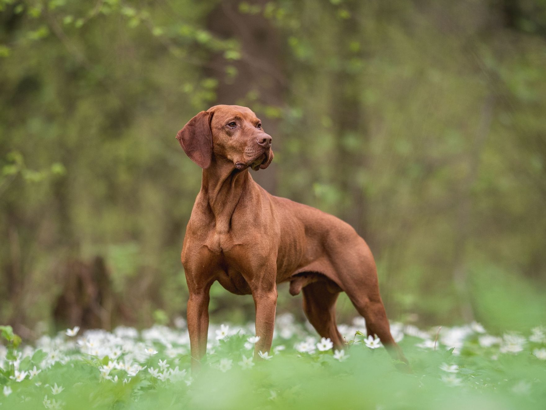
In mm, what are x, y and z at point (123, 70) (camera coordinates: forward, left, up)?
(10297, 2804, 2535)

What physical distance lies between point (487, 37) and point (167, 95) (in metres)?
6.39

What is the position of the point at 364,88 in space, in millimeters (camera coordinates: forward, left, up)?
(11109, -1854, 2357)

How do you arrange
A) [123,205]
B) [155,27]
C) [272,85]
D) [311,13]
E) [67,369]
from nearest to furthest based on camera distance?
1. [67,369]
2. [155,27]
3. [272,85]
4. [311,13]
5. [123,205]

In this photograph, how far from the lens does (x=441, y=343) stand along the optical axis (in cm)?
568

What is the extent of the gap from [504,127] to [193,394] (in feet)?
33.0

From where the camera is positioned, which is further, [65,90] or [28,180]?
[65,90]

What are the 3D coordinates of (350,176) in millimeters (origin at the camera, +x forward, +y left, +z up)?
(10914, -1543, 572)

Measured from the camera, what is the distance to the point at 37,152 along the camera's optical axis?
11180mm

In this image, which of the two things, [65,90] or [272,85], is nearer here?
[272,85]

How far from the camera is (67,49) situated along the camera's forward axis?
8.91 metres

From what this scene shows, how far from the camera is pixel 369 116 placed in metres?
11.9

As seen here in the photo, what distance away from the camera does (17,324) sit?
741 cm

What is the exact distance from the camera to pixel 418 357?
404 cm

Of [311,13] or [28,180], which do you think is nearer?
[28,180]

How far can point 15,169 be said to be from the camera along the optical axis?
6.63m

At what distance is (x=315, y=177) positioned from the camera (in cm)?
1088

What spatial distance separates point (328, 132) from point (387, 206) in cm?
228

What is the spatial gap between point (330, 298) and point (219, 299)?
181 inches

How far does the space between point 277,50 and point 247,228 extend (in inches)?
223

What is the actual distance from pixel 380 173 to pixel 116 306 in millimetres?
5485

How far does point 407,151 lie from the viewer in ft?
33.7

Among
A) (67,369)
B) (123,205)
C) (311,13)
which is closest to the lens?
(67,369)
